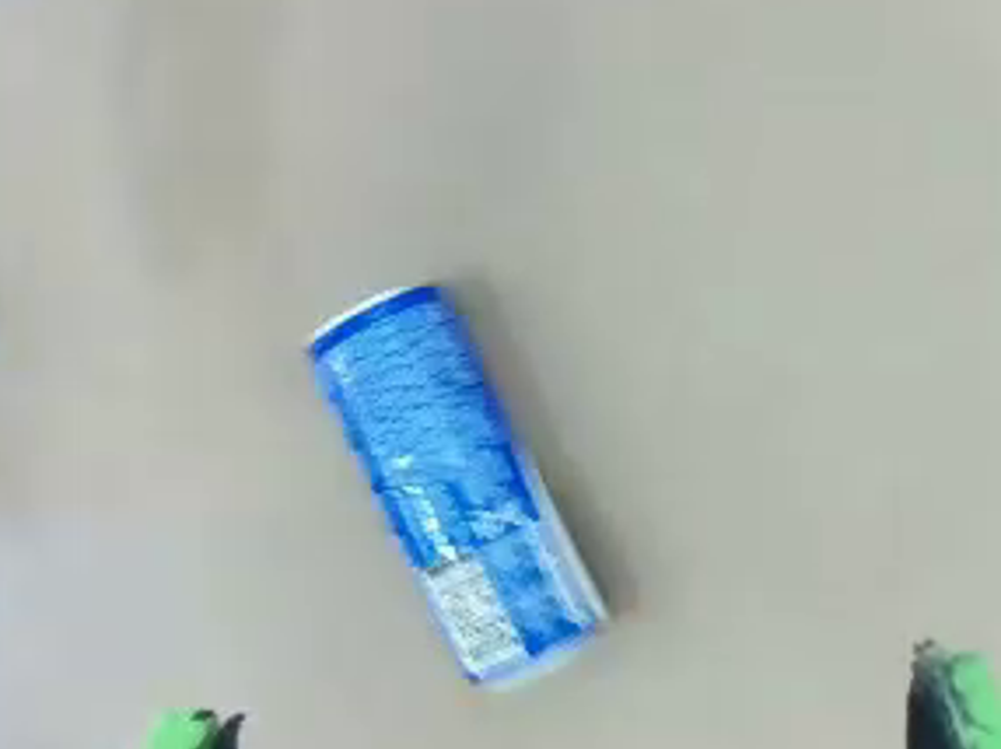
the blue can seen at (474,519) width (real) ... 50 mm
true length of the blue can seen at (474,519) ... 131 mm
